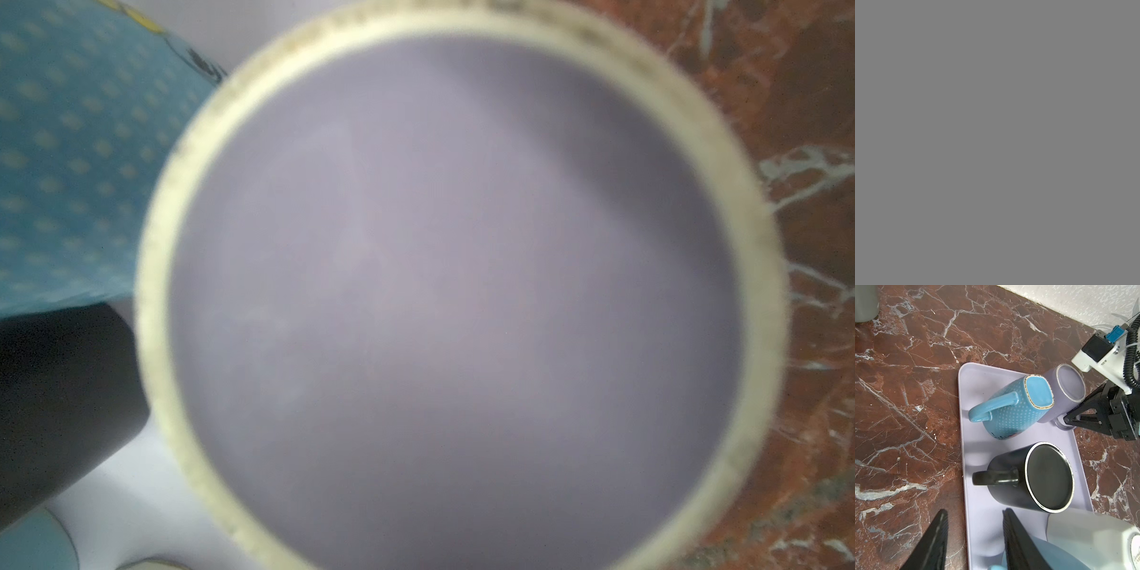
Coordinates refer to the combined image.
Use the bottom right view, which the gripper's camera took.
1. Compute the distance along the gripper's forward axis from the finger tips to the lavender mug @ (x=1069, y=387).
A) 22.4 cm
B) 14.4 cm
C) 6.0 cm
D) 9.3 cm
A)
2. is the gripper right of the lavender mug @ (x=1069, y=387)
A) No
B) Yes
A)
